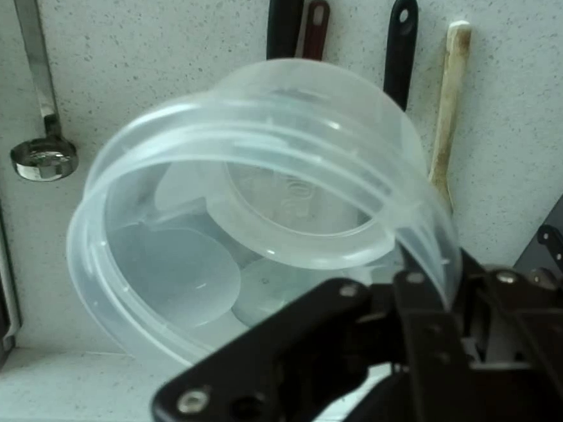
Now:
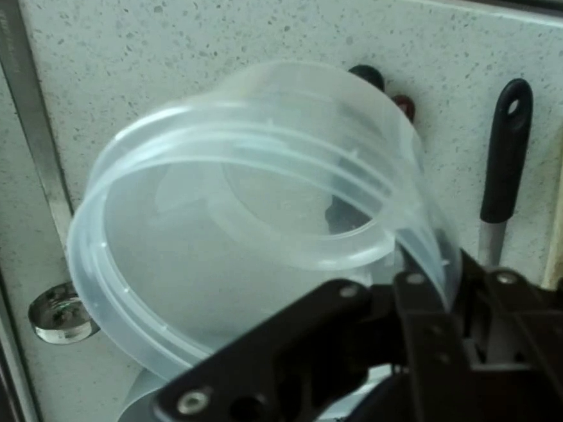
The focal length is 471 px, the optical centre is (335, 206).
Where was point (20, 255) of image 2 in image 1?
[3, 109]
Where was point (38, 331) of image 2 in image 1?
[18, 167]
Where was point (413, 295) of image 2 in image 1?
on the gripper
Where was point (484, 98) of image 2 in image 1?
[384, 8]
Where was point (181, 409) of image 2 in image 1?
on the gripper
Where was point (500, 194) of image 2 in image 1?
[394, 89]
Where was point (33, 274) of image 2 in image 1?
[12, 128]
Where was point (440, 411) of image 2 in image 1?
on the gripper
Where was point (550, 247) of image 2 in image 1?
[435, 141]
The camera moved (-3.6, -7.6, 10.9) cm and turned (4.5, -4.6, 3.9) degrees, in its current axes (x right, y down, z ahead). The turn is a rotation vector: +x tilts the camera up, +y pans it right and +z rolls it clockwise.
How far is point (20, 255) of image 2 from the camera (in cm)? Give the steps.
Match in image 1: (3, 109)
Lens distortion: small
Corrected for the turn = (3, 109) rotated by (-4.5, 4.6, -3.9) degrees = (56, 171)
Disparity in y = 171 - 255 = -84 px
Pixels from centre = 171 - 206 = -35 px
Depth = (focal length · move down - pixels from centre · move ahead) / disparity = (471 · (-7.6) - (-35) · 10.9) / (-84) = (-3579.6 - (-381.5)) / (-84) = -3198.1 / (-84) = 38.1 cm
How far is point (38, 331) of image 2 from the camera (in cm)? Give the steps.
Match in image 1: (18, 167)
Lens distortion: small
Corrected for the turn = (18, 167) rotated by (-4.5, 4.6, -3.9) degrees = (70, 224)
Disparity in y = 224 - 331 = -107 px
Pixels from centre = 224 - 206 = 18 px
Depth = (focal length · move down - pixels from centre · move ahead) / disparity = (471 · (-7.6) - 18 · 10.9) / (-107) = (-3579.6 - 196.2) / (-107) = -3775.8 / (-107) = 35.3 cm
